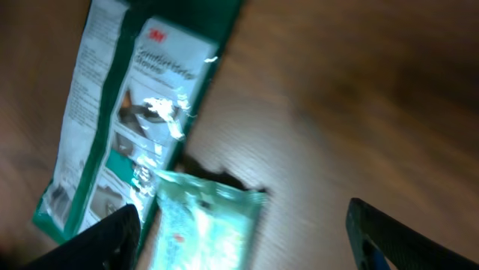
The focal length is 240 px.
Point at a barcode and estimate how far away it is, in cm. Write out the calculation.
Position in the image: (60, 202)
Endpoints: (53, 190), (67, 218)
Size in pixels = sqrt((67 - 53)**2 + (218 - 190)**2) = 31 px
Actual size ~ 3.4 cm
Depth = focal length * actual size / size in pixels = 240 * 3.4 / 31 = 26.3 cm
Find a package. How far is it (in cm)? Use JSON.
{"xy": [152, 45], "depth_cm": 18.4}
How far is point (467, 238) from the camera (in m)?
0.14
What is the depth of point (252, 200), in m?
0.18
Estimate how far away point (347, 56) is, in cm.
14.7
